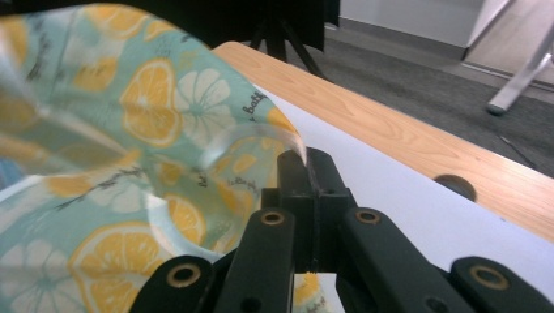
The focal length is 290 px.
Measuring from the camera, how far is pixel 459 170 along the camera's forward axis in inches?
14.11

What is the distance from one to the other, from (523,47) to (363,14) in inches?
32.69

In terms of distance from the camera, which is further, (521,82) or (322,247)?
(521,82)

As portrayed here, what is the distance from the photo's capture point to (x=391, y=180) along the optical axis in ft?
1.10

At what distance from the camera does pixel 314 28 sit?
1359 millimetres

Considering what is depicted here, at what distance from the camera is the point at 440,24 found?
1420 millimetres

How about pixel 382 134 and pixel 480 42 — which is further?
pixel 480 42

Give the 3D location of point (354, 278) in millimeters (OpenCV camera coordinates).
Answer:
(19, 29, 67)

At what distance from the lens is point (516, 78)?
126.3 centimetres

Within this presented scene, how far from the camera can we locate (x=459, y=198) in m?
0.31

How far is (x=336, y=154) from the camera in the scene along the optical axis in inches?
14.52

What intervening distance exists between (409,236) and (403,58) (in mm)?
1488

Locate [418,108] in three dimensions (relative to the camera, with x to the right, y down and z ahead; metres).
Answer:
(0.646, -0.214, 1.283)

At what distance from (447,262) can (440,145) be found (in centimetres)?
17.4

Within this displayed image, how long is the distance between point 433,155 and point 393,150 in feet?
0.16

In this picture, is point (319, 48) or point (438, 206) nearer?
point (438, 206)

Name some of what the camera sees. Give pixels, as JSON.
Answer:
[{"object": "lemon-print sheet", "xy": [131, 162]}]

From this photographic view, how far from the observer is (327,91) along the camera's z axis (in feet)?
1.61
